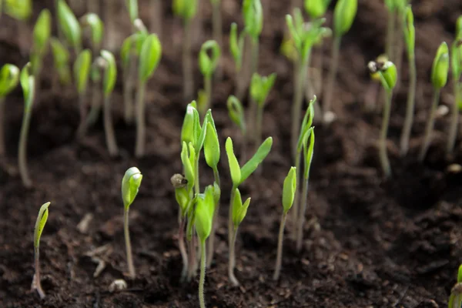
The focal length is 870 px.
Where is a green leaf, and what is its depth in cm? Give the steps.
Location: (149, 57)
Edge pixels: (143, 82), (154, 34)
Size in the image = √((154 - 143)² + (82 - 34)²) = 49 px
Real size ≈ 1.6 cm
Depth = focal length · real size / size in the image = 870 · 1.6 / 49 = 28.4 cm
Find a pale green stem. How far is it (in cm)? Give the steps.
Location: (140, 122)
Edge pixels: (138, 157), (141, 82)
Size in the image = √((141 - 138)² + (157 - 82)²) = 75 px
Real size ≈ 2.7 cm
Depth = focal length · real size / size in the image = 870 · 2.7 / 75 = 31.3 cm
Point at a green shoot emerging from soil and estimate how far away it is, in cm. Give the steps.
Location: (25, 121)
Edge pixels: (24, 184), (28, 62)
Size in the image = √((28 - 24)² + (184 - 62)²) = 122 px
Real size ≈ 4.0 cm
Depth = focal length · real size / size in the image = 870 · 4.0 / 122 = 28.5 cm
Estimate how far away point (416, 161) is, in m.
0.305
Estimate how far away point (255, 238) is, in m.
0.282
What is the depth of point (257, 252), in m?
0.280
